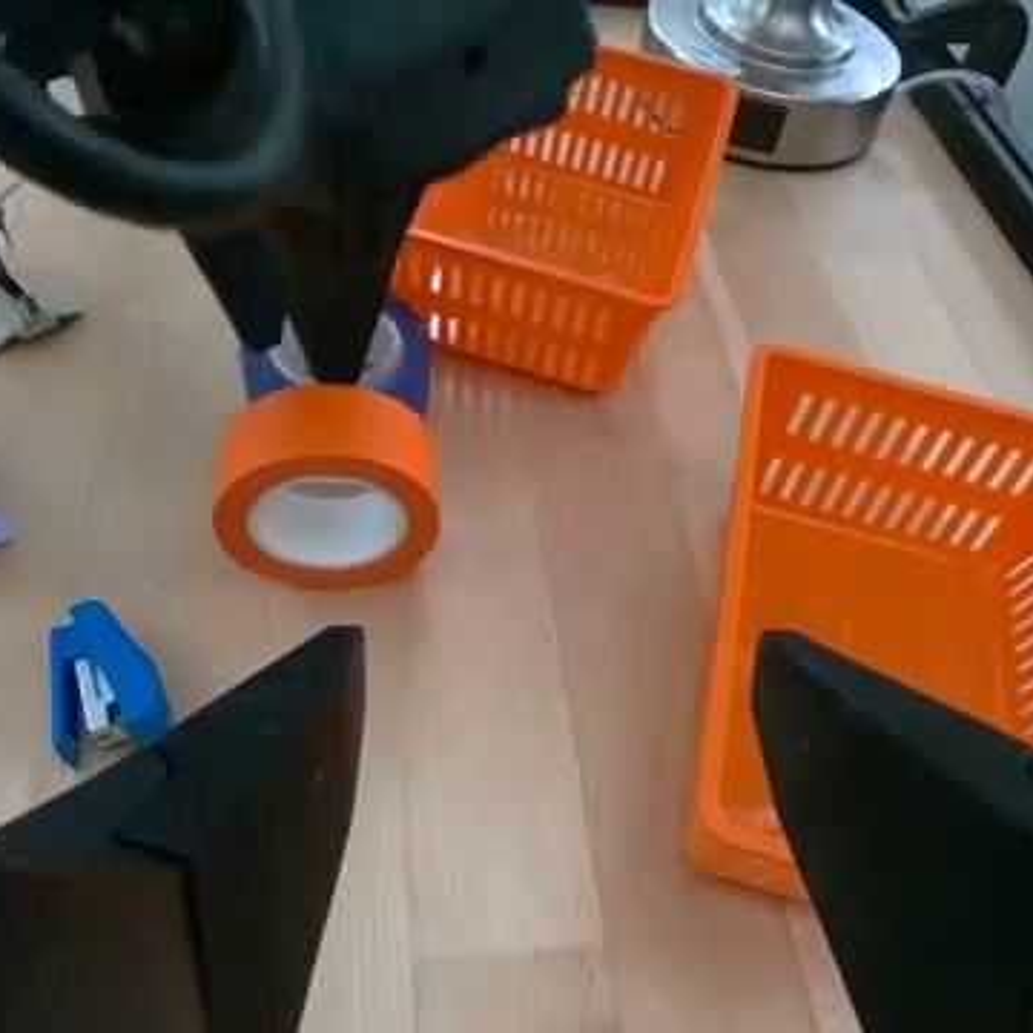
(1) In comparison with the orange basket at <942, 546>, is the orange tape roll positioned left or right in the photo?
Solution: Left.
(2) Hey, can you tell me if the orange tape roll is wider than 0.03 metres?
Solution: Yes.
